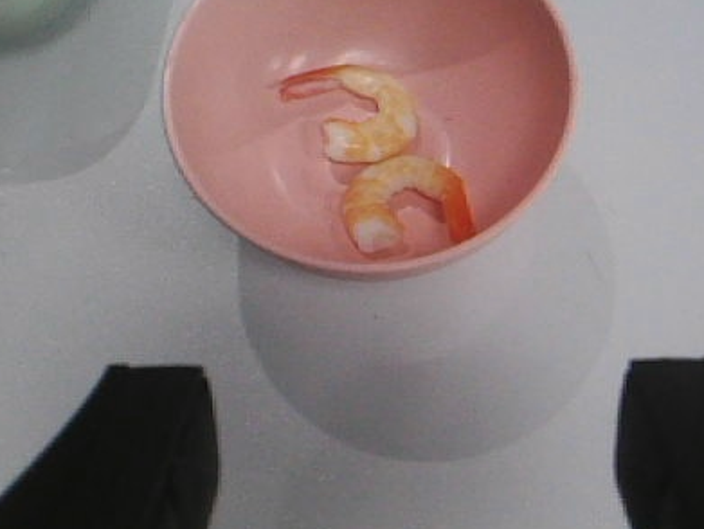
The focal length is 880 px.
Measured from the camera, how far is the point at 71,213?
13.42 inches

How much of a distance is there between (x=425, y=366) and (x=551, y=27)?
0.124 metres

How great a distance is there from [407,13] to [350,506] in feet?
0.581

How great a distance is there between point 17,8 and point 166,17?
6.7 centimetres

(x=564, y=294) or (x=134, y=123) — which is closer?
(x=564, y=294)

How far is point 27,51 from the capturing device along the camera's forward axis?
36.6 cm

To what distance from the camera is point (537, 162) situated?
28.1cm

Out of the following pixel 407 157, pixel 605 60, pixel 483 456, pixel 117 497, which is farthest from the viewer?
pixel 605 60

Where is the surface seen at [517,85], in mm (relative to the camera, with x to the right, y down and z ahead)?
(58, -63, 306)

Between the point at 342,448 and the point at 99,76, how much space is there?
178mm

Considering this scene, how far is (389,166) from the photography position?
12.75 inches

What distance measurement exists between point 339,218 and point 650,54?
5.70 inches

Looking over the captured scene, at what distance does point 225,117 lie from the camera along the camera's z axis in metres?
0.316

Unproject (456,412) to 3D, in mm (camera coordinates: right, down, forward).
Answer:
(36, 50, 307)

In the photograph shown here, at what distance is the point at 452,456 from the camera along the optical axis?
0.991 feet

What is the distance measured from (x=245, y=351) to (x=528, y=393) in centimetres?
10.0

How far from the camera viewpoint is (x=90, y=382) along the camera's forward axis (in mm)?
319

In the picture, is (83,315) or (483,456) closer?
(483,456)

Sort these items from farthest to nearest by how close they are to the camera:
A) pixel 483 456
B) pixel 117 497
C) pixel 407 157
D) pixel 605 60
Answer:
pixel 605 60, pixel 407 157, pixel 483 456, pixel 117 497

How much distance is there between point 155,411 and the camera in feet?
0.324

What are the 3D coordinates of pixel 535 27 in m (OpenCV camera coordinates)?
(0.063, -0.081, 0.296)

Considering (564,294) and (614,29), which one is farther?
(614,29)

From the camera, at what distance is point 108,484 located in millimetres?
89
